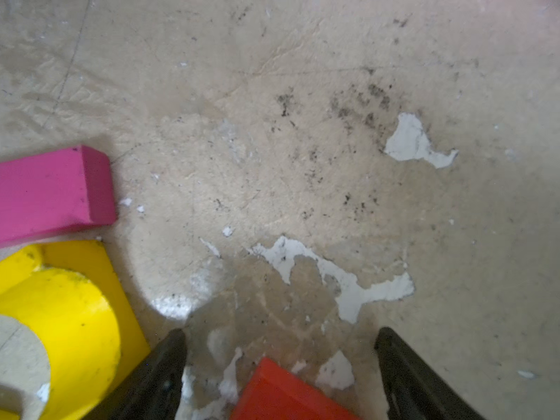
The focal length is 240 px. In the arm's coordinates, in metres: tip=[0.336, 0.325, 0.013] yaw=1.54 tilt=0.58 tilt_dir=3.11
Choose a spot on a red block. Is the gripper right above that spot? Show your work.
Red block: pixel (277, 397)
Where the gripper would land: (277, 339)
Error right in the image ≈ 0.000 m
Error up in the image ≈ -0.015 m
Image right, in the arm's axes = (cos(yaw), sin(yaw)) = (cos(1.54), sin(1.54)) = (0.031, 1.000)
Image up, in the arm's axes = (-sin(yaw), cos(yaw)) = (-1.000, 0.031)
Move = error right · image right + error up · image up = 0.000 · (0.031, 1.000) + (-0.015) · (-1.000, 0.031) = (0.015, 0.000) m
New position = tip + move = (0.336, 0.325) + (0.015, 0.000) = (0.351, 0.325) m
Length of the move = √(0.015² + 0.000²) = 0.015 m
Lined up (within 0.02 m)? 0.015 < 0.02, so yes
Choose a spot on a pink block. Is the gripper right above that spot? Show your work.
Pink block: pixel (34, 197)
Where the gripper would land: (277, 339)
Error right in the image ≈ -0.092 m
Error up in the image ≈ 0.054 m
Image right, in the arm's axes = (cos(yaw), sin(yaw)) = (cos(1.54), sin(1.54)) = (0.031, 1.000)
Image up, in the arm's axes = (-sin(yaw), cos(yaw)) = (-1.000, 0.031)
Move = error right · image right + error up · image up = -0.092 · (0.031, 1.000) + 0.054 · (-1.000, 0.031) = (-0.057, -0.090) m
New position = tip + move = (0.336, 0.325) + (-0.057, -0.090) = (0.279, 0.235) m
Length of the move = √((-0.057)² + (-0.090)²) = 0.107 m
Lined up (within 0.02 m)? 0.107 ≥ 0.02, so no
